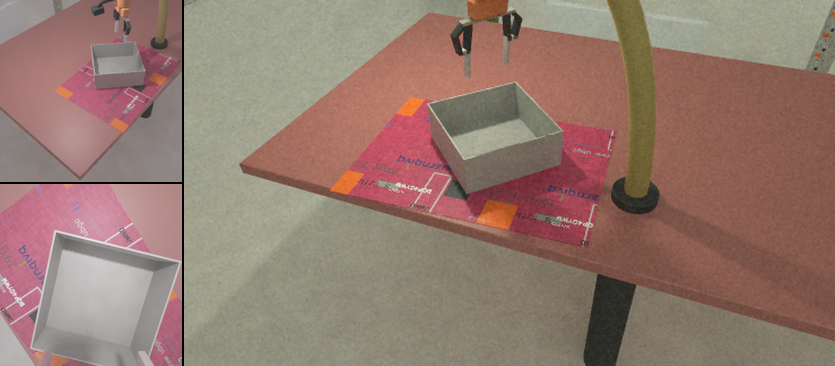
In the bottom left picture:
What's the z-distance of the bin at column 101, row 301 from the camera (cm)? about 34.1 centimeters
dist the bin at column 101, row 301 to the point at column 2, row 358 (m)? about 1.088 meters
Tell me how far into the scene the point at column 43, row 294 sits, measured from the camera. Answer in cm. about 25.9 centimeters
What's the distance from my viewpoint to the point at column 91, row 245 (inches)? about 12.8 inches
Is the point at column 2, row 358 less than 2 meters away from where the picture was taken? yes
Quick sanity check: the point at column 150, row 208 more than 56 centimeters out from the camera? no
